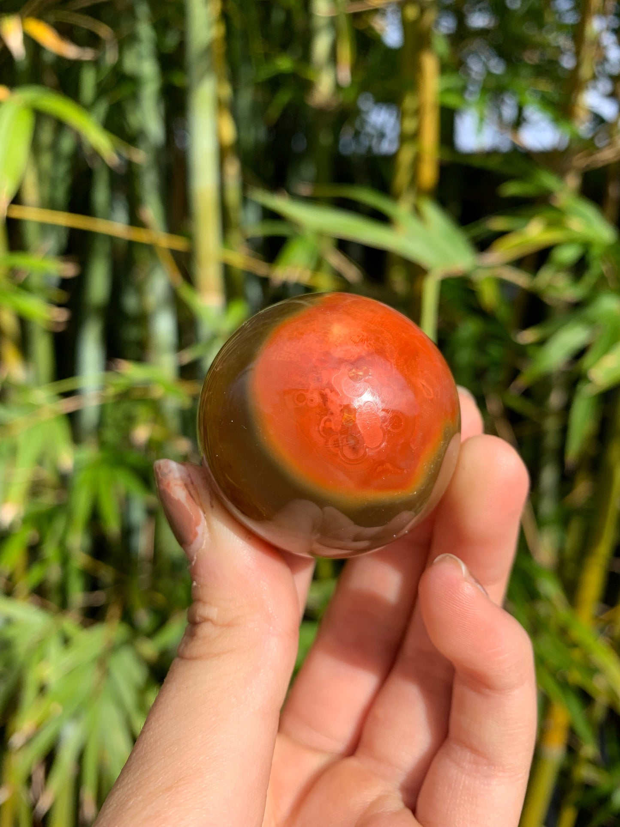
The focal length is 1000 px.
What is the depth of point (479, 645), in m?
0.214
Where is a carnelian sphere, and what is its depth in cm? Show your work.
Pixel: (329, 424)
Edge pixels: (287, 300), (369, 551)
Size in the image = sqrt((369 - 287)^2 + (551 - 300)^2) = 264 px
True size ≈ 5.2 cm
Distance = focal length * true size / size in the image = 1000 * 5.2 / 264 = 19.7 cm
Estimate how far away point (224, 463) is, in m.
0.200
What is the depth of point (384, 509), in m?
0.199
